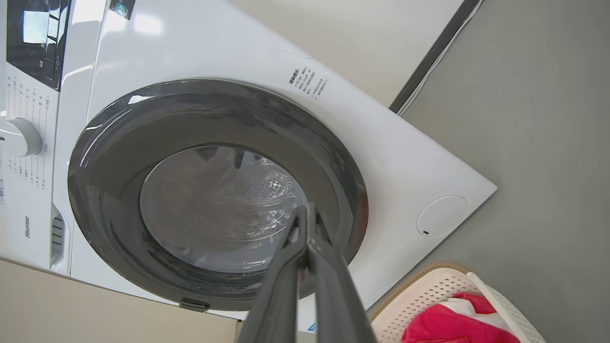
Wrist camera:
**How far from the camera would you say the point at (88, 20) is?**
258 mm.

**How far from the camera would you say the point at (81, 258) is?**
427 mm.

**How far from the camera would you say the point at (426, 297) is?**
391 mm.

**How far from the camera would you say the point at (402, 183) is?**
405 mm.

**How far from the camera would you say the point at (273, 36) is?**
276 mm.

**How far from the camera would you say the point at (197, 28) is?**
266 mm.

